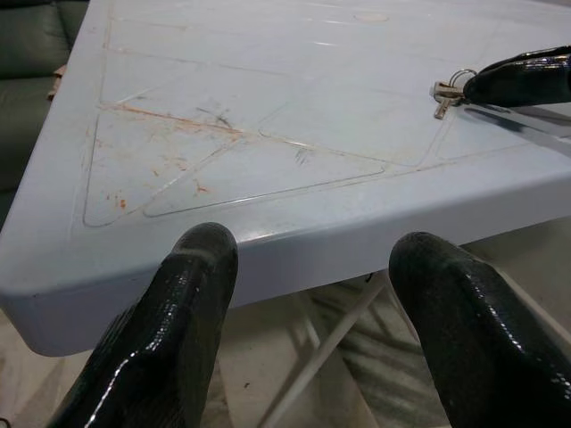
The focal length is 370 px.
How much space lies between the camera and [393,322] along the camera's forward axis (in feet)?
3.127

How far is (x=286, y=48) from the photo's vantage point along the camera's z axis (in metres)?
0.394

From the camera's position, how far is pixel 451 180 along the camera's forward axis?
207 millimetres

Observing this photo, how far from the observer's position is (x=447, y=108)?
275mm

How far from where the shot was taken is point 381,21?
0.495m

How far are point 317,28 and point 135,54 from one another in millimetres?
228

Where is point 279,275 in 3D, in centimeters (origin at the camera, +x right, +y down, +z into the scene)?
(-0.4, 3.1, 18.2)

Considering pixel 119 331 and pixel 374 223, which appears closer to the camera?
pixel 119 331

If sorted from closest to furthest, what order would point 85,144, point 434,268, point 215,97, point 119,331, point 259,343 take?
point 119,331 → point 434,268 → point 85,144 → point 215,97 → point 259,343

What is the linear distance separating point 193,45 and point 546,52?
0.331 meters

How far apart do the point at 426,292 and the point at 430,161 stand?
155 mm

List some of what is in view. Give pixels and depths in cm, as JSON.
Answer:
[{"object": "keys", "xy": [445, 88], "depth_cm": 29.8}]

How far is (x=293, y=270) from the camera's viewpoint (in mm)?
183

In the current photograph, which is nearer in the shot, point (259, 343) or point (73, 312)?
point (73, 312)

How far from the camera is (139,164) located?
0.213 meters

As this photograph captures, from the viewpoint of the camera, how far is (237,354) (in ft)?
2.893

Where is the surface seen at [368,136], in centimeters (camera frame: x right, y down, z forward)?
(5.3, -5.0, 24.3)

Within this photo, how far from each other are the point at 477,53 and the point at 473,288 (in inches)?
15.73
